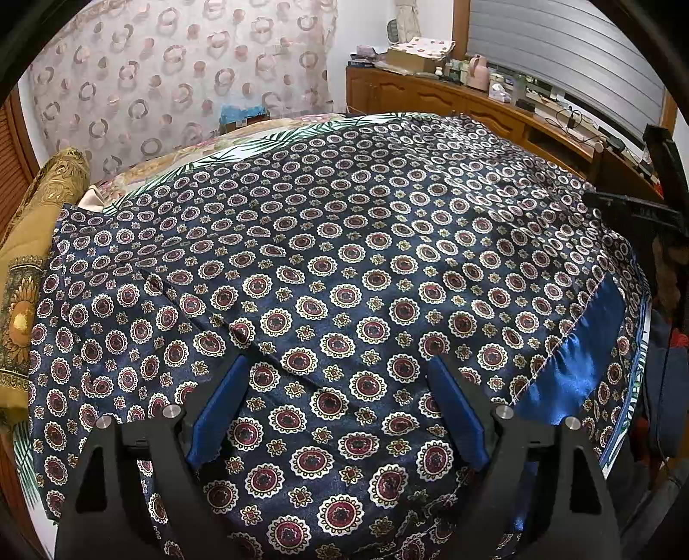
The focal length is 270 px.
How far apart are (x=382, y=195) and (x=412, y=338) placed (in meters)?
0.125

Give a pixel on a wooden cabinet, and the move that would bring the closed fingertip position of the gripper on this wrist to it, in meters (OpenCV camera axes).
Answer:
(435, 97), offset (0.554, -1.113, 1.016)

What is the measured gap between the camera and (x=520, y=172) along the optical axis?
0.245 meters

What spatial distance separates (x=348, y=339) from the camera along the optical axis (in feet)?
0.390

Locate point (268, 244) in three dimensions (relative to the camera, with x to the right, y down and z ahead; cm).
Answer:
(-4.2, -2.7, 15.9)

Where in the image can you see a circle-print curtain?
(180, 82)

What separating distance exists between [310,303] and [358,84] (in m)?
2.158

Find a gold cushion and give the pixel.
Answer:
[25, 276]

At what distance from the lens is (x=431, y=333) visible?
12.1cm

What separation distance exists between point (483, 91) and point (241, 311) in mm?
1739

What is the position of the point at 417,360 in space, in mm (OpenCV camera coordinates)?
(35, 32, 112)

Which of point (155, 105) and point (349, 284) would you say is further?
point (155, 105)

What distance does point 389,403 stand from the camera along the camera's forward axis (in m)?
0.100

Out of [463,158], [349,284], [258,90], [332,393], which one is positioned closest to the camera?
[332,393]

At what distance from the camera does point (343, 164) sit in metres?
0.229

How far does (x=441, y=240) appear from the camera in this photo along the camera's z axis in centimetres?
16.6

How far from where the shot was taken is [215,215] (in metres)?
0.182

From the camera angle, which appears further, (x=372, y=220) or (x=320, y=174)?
(x=320, y=174)

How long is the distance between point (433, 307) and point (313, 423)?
8.1cm

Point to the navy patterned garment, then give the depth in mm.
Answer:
[345, 276], 143 mm

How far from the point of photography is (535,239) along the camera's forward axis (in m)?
0.170
